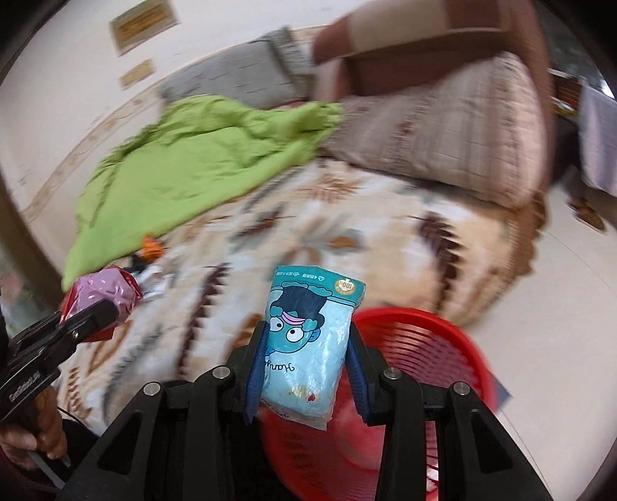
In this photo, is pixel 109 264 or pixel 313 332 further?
pixel 109 264

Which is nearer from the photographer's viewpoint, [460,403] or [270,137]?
[460,403]

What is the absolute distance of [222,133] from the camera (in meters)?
0.72

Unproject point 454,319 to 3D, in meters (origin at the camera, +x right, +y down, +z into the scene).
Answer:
(0.238, 0.085, 0.317)

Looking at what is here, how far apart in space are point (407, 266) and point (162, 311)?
398 mm

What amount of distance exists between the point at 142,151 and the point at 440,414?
3.651ft

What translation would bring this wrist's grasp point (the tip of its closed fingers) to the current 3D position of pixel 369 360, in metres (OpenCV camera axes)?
(0.025, 0.002, -0.040)

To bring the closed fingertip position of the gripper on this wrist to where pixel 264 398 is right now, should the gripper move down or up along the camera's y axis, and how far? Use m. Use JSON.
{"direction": "down", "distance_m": 0.027}

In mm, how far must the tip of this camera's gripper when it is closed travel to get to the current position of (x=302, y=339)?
27

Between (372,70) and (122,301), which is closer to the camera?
(122,301)

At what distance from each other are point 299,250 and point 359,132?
405 millimetres

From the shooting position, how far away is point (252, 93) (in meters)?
0.76

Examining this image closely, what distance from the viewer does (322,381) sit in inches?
3.76

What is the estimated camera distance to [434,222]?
0.31m

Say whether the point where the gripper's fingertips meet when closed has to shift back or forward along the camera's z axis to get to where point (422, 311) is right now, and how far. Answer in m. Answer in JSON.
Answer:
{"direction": "forward", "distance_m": 0.089}

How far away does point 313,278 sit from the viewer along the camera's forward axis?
4.81 inches

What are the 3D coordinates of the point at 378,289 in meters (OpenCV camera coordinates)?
(0.089, 0.028, 0.273)

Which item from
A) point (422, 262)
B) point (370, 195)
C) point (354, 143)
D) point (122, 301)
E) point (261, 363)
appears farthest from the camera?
point (354, 143)

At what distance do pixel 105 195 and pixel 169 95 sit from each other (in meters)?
0.48

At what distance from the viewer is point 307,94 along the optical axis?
82.7cm

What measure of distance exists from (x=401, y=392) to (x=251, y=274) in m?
0.31

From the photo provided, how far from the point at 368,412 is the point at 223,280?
342mm

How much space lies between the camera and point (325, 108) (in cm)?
59.2

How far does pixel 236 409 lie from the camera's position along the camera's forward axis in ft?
0.21

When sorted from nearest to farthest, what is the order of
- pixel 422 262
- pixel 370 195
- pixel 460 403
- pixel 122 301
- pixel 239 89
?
pixel 460 403 → pixel 122 301 → pixel 422 262 → pixel 370 195 → pixel 239 89

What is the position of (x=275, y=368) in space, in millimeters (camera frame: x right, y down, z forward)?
(-13, 47, 102)

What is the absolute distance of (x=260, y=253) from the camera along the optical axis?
39.5cm
